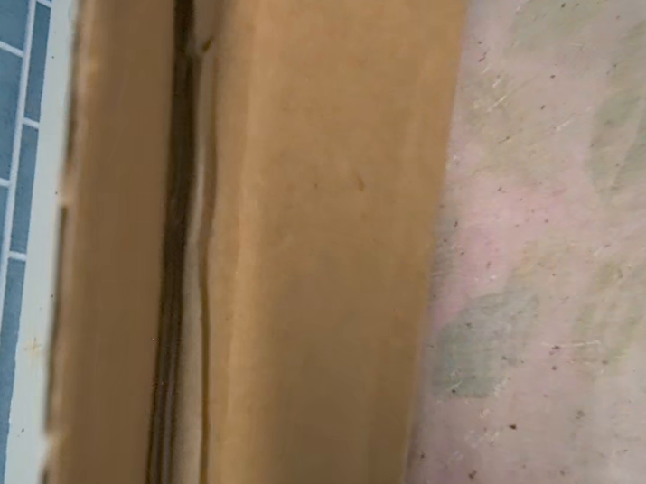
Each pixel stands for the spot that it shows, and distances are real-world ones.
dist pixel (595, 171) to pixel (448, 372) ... 8.5 cm
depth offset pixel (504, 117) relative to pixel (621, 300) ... 3.9 cm
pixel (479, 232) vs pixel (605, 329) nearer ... pixel (605, 329)
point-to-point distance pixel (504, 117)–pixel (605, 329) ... 8.3 cm
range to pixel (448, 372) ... 23.7 cm
